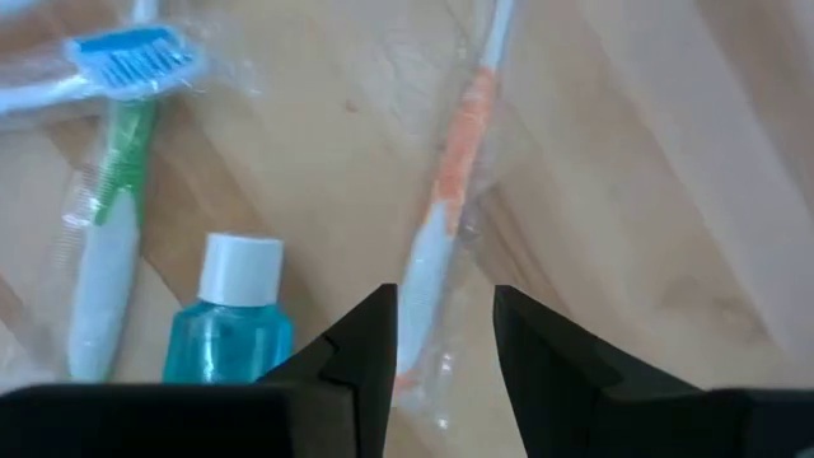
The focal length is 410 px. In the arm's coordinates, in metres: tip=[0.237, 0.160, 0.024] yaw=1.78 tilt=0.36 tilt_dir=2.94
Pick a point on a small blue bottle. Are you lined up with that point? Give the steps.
Small blue bottle: at (229, 337)
Going straight down, the gripper lands at: (422, 280)
Offset right in the picture ≈ -0.060 m
Offset up in the picture ≈ -0.013 m
Picture right, in the arm's axes = (cos(yaw), sin(yaw)) = (cos(1.78), sin(1.78)) = (-0.208, 0.978)
Picture up, in the arm's axes = (-sin(yaw), cos(yaw)) = (-0.978, -0.208)
Move = offset right × picture right + offset up × picture up = -0.060 × (-0.208, 0.978) + (-0.013) × (-0.978, -0.208) = (0.025, -0.056) m
Goal = tip + move = (0.237, 0.160) + (0.025, -0.056) = (0.262, 0.104) m
Distance to move = √(0.025² + (-0.056)²) = 0.061 m
Lined up (within 0.02 m)? 0.061 ≥ 0.02, so no
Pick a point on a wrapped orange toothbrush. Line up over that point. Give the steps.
Wrapped orange toothbrush: at (444, 218)
Going straight down, the gripper lands at: (422, 280)
Offset right in the picture ≈ 0.008 m
Offset up in the picture ≈ 0.022 m
Picture right, in the arm's axes = (cos(yaw), sin(yaw)) = (cos(1.78), sin(1.78)) = (-0.208, 0.978)
Picture up, in the arm's axes = (-sin(yaw), cos(yaw)) = (-0.978, -0.208)
Move = offset right × picture right + offset up × picture up = 0.008 × (-0.208, 0.978) + 0.022 × (-0.978, -0.208) = (-0.023, 0.003) m
Goal = tip + move = (0.237, 0.160) + (-0.023, 0.003) = (0.214, 0.163) m
Distance to move = √((-0.023)² + 0.003²) = 0.023 m
Lined up before the move (within 0.02 m)? 0.023 ≥ 0.02, so no
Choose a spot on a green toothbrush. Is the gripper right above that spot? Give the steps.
Green toothbrush: at (110, 242)
Going straight down, the gripper lands at: (422, 280)
Offset right in the picture ≈ -0.097 m
Offset up in the picture ≈ 0.014 m
Picture right, in the arm's axes = (cos(yaw), sin(yaw)) = (cos(1.78), sin(1.78)) = (-0.208, 0.978)
Picture up, in the arm's axes = (-sin(yaw), cos(yaw)) = (-0.978, -0.208)
Move = offset right × picture right + offset up × picture up = -0.097 × (-0.208, 0.978) + 0.014 × (-0.978, -0.208) = (0.006, -0.098) m
Goal = tip + move = (0.237, 0.160) + (0.006, -0.098) = (0.243, 0.062) m
Distance to move = √(0.006² + (-0.098)²) = 0.098 m
Lined up (within 0.02 m)? 0.098 ≥ 0.02, so no
